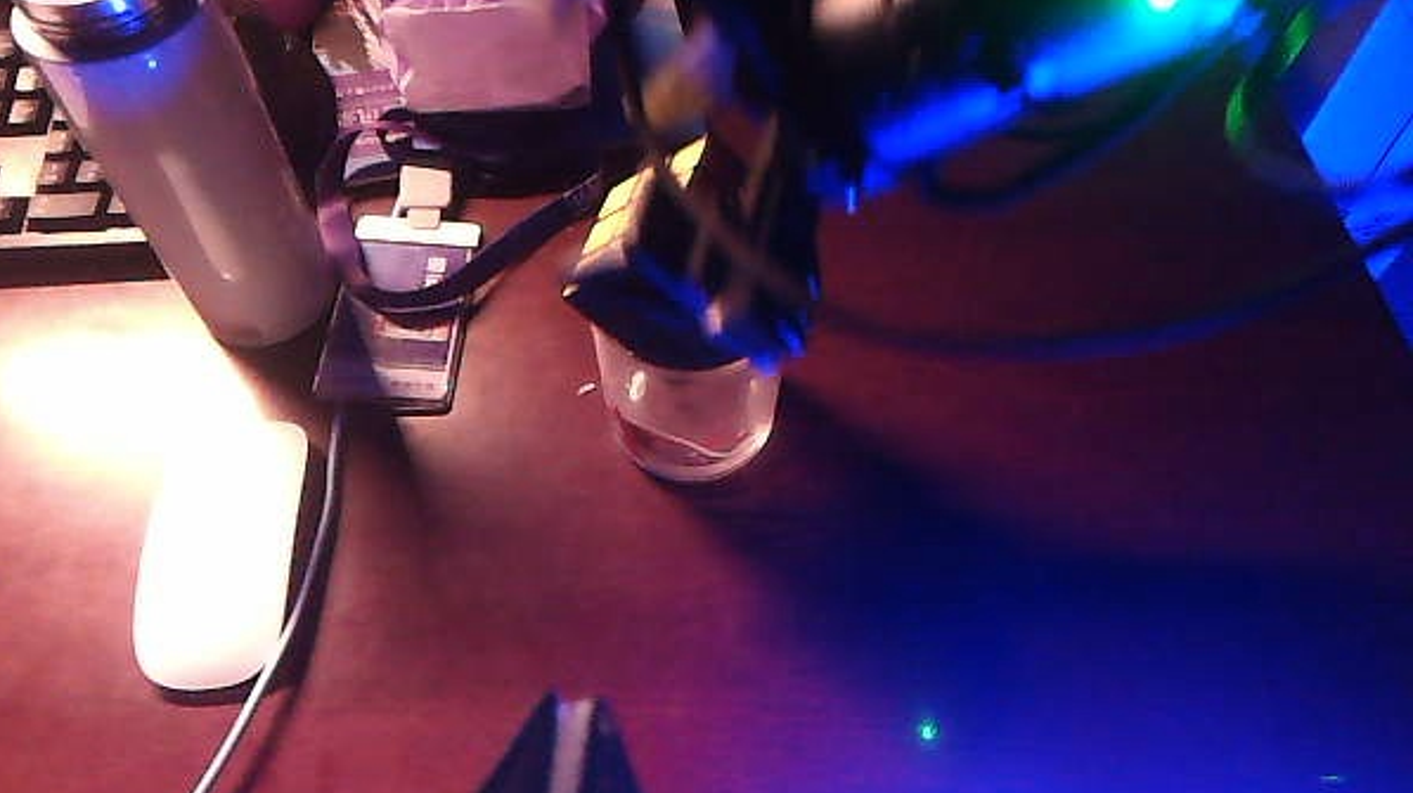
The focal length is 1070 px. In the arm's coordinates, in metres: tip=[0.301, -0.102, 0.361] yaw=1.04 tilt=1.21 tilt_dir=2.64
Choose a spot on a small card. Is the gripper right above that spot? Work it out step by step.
Small card: at (401, 332)
Going straight down, the gripper lands: below the image
Gap right in the image ~ -0.143 m
Gap up in the image ~ 0.273 m
Image right, in the arm's axes = (cos(yaw), sin(yaw)) = (cos(1.04), sin(1.04)) = (0.506, 0.862)
Image up, in the arm's axes = (-sin(yaw), cos(yaw)) = (-0.862, 0.506)
Move = gap right * image right + gap up * image up = -0.143 * (0.506, 0.862) + 0.273 * (-0.862, 0.506) = (-0.308, 0.015) m
Target = tip + move = (0.301, -0.102) + (-0.308, 0.015) = (-0.007, -0.087) m
Distance to move = sqrt((-0.308)**2 + 0.015**2) = 0.308 m
Lined up (within 0.02 m)? 0.308 >= 0.02, so no
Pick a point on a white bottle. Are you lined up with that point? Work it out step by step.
White bottle: at (173, 117)
Going straight down, the gripper lands: below the image
Gap right in the image ~ -0.187 m
Gap up in the image ~ 0.264 m
Image right, in the arm's axes = (cos(yaw), sin(yaw)) = (cos(1.04), sin(1.04)) = (0.506, 0.862)
Image up, in the arm's axes = (-sin(yaw), cos(yaw)) = (-0.862, 0.506)
Move = gap right * image right + gap up * image up = -0.187 * (0.506, 0.862) + 0.264 * (-0.862, 0.506) = (-0.322, -0.028) m
Target = tip + move = (0.301, -0.102) + (-0.322, -0.028) = (-0.021, -0.130) m
Distance to move = sqrt((-0.322)**2 + (-0.028)**2) = 0.323 m
Lined up (within 0.02 m)? 0.323 >= 0.02, so no
